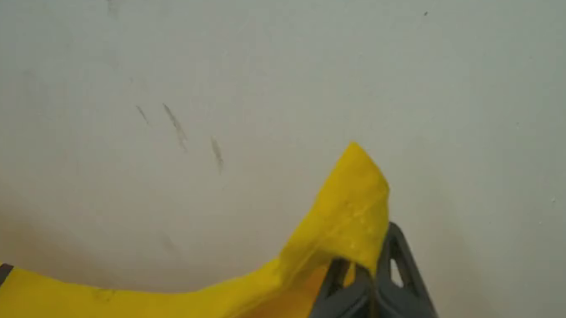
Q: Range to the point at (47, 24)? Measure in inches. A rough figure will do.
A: Maybe 7in.
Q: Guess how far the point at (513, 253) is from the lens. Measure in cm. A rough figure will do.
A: The point at (513, 253) sits about 16cm away.
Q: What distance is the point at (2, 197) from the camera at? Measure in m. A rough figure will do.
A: Somewhere near 0.24m.
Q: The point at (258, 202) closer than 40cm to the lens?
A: yes
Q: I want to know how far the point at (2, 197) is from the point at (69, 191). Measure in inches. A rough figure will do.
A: 2in
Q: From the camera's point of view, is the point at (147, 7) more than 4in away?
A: yes
